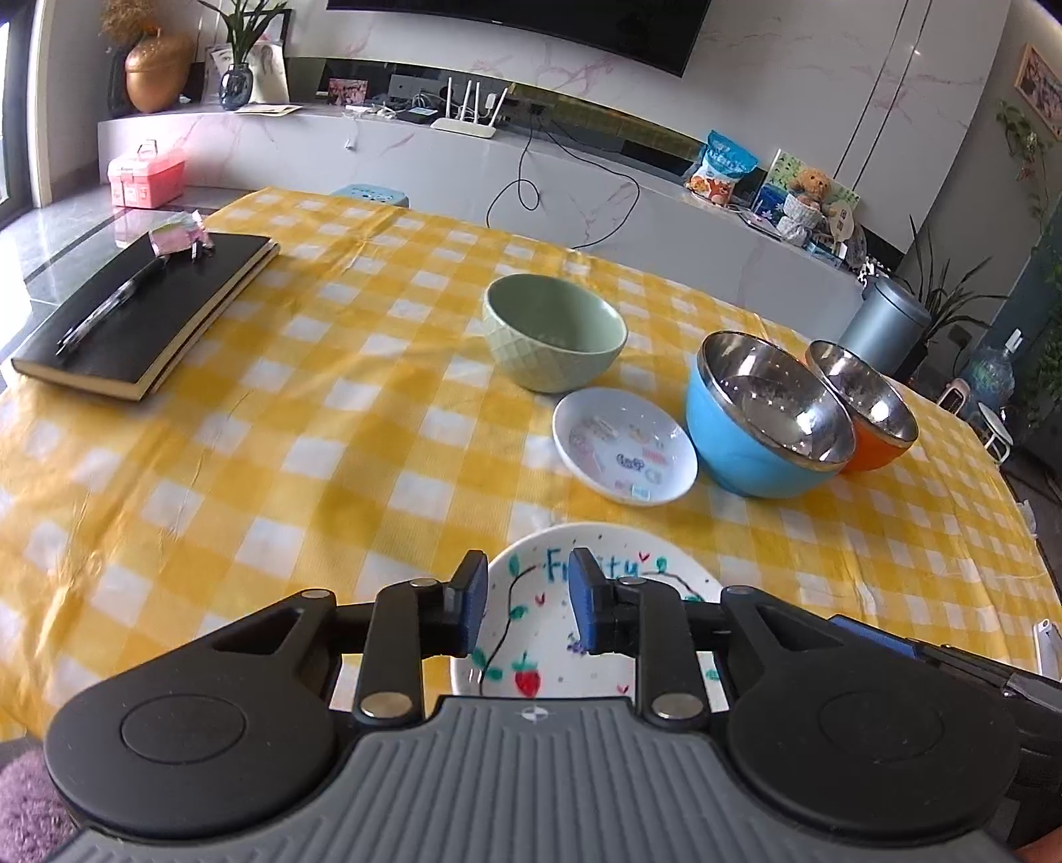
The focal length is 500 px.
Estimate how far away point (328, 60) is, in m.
1.317
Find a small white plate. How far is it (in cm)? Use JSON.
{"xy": [617, 441], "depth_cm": 32.1}
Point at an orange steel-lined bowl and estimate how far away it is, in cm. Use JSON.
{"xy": [883, 445], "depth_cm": 31.9}
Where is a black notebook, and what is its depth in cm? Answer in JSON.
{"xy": [141, 340], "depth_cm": 24.1}
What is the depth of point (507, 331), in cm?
29.1
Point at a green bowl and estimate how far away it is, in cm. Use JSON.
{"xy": [565, 352], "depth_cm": 28.6}
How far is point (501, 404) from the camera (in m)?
0.322
